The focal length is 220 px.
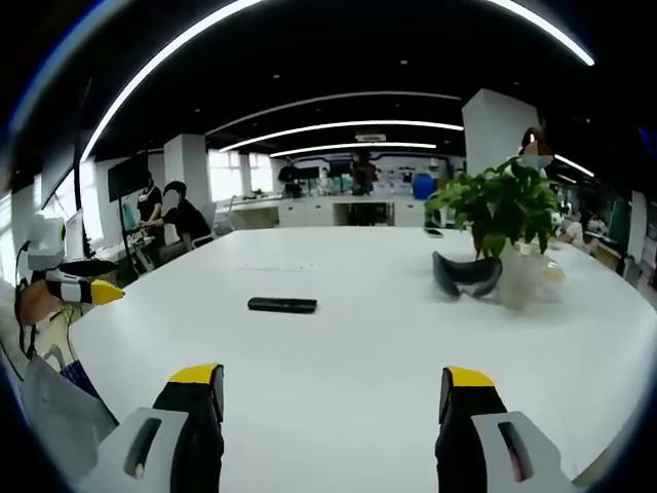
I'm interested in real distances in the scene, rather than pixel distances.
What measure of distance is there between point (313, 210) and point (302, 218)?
183 mm

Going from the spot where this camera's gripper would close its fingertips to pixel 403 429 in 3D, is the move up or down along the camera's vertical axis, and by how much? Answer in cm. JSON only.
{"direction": "down", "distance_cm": 12.8}

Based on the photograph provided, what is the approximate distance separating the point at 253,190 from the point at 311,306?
15.794ft

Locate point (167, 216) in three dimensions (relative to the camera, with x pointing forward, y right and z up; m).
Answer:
(1.685, -1.617, 0.466)

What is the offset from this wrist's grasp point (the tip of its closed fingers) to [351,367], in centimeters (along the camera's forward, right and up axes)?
(15.0, 1.9, -9.1)

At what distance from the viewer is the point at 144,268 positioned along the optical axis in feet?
5.25

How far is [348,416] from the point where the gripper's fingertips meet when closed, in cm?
14.2

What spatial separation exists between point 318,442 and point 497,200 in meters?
0.50

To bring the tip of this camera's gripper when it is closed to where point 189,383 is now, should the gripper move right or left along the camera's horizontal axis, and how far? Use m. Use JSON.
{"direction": "left", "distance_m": 0.075}

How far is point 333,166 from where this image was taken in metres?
4.25

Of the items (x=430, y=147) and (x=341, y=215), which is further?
(x=430, y=147)

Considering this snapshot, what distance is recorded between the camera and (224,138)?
3488 millimetres

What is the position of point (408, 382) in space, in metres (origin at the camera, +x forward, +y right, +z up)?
(0.240, 0.102, -0.157)

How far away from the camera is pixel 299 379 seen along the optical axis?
26.1cm

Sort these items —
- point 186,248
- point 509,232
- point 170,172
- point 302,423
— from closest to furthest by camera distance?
point 302,423
point 509,232
point 186,248
point 170,172

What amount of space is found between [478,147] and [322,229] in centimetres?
259.0

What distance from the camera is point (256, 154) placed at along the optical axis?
4.49 m

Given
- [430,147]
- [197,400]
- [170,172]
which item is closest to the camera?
[197,400]

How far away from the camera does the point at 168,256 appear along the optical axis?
66.94 inches

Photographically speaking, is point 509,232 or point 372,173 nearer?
point 509,232

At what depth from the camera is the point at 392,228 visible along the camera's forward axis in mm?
1015

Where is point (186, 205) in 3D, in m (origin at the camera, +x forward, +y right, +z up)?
(1.729, -1.402, 0.556)

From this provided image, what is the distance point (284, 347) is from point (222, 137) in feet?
14.99

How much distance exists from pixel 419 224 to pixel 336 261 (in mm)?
2087

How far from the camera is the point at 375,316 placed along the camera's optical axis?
1.267 feet

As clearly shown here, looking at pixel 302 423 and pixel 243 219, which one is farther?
pixel 243 219

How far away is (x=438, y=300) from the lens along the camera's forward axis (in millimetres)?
411
